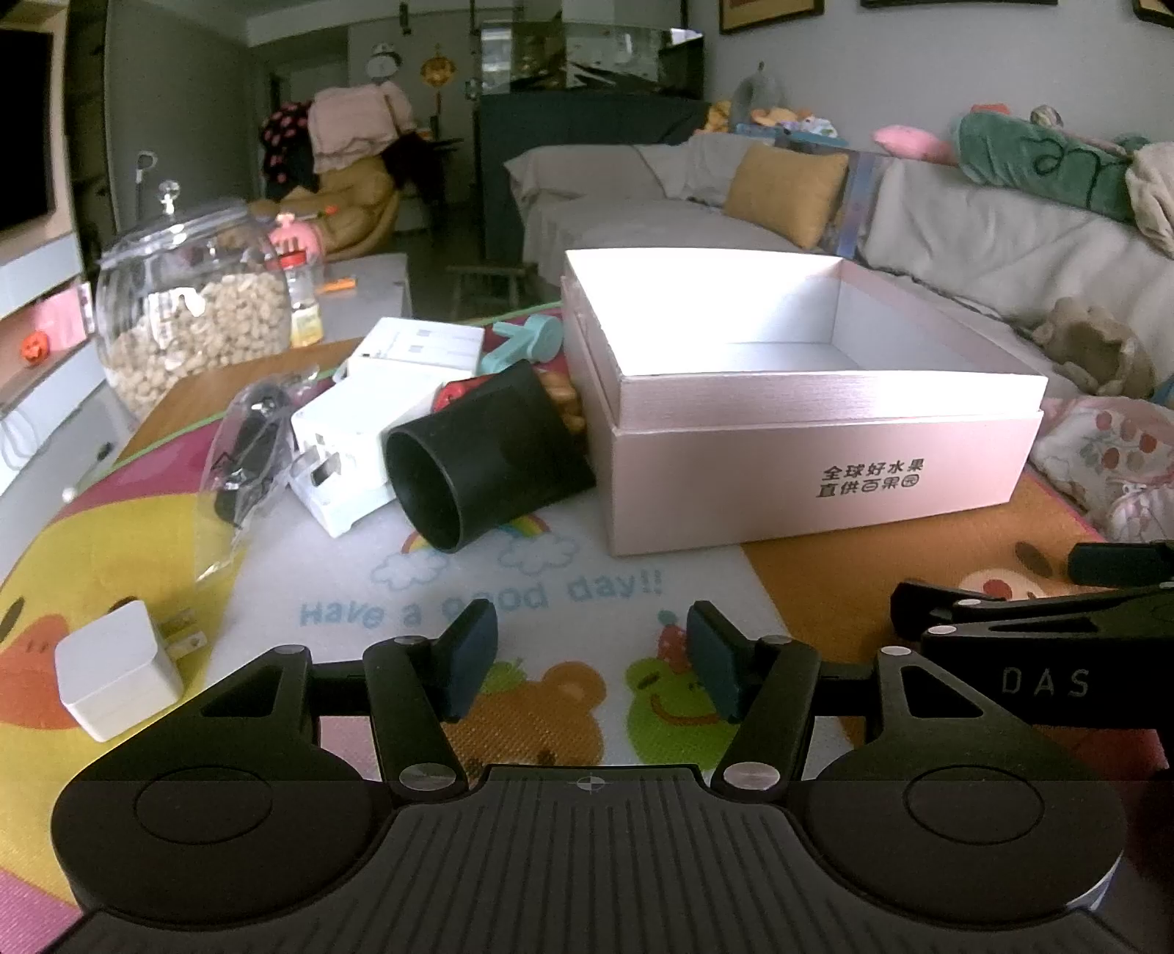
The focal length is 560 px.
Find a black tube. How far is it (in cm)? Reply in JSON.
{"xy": [476, 463], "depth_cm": 18.5}
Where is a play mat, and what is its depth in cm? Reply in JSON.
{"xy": [660, 558], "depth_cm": 19.9}
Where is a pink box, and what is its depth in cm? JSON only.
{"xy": [807, 470], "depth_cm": 19.2}
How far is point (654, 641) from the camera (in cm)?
16.8
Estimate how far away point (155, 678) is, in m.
0.12
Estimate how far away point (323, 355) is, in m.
0.39
